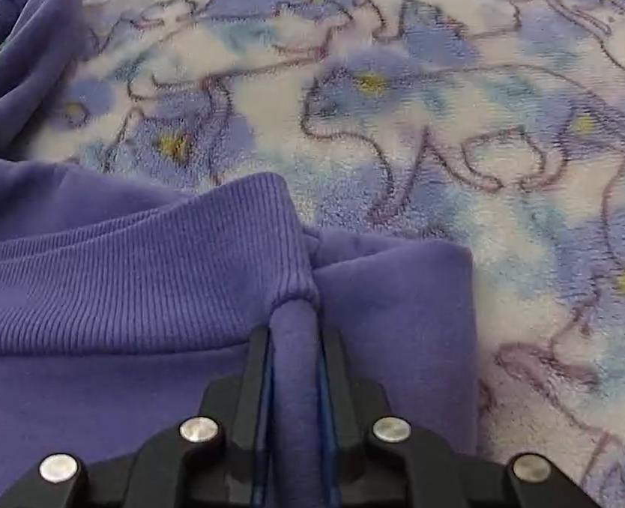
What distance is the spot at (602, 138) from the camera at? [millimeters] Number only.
160
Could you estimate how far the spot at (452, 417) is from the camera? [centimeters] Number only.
10.4
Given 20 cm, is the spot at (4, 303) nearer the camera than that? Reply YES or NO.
YES.
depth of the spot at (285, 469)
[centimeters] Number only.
9.6
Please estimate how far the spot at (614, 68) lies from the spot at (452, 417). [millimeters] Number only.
188
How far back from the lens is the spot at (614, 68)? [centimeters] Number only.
17.7
